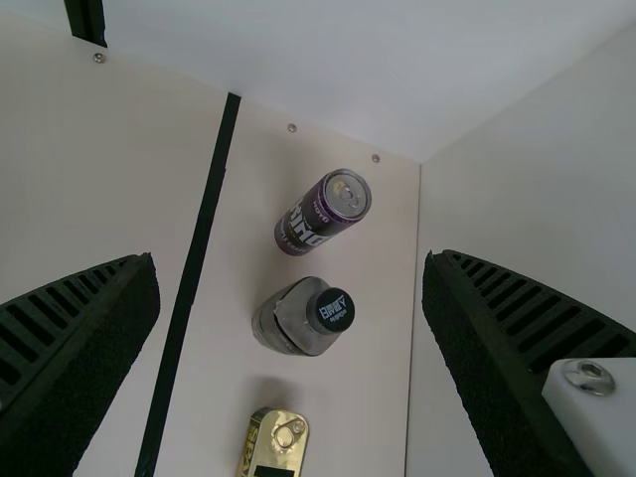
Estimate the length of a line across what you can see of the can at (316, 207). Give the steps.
Real size: about 5.2 cm
Opposite edges: (305, 195), (338, 231)
Size in pixels = sqrt((338 - 305)^2 + (231 - 195)^2) = 49 px
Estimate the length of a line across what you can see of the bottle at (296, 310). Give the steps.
Real size: about 7.2 cm
Opposite edges: (278, 292), (330, 344)
Size in pixels = sqrt((330 - 278)^2 + (344 - 292)^2) = 74 px
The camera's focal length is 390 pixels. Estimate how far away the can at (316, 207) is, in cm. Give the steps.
Depth = focal length * real size / size in pixels = 390 * 5.2 / 49 = 41.4 cm
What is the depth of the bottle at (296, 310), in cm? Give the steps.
Depth = focal length * real size / size in pixels = 390 * 7.2 / 74 = 37.9 cm
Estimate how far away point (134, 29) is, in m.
0.455
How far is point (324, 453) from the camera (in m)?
0.460
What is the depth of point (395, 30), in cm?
42.2
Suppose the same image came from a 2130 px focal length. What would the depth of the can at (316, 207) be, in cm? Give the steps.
Depth = focal length * real size / size in pixels = 2130 * 5.2 / 49 = 226.0 cm
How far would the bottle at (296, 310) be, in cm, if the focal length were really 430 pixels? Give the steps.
Depth = focal length * real size / size in pixels = 430 * 7.2 / 74 = 41.8 cm
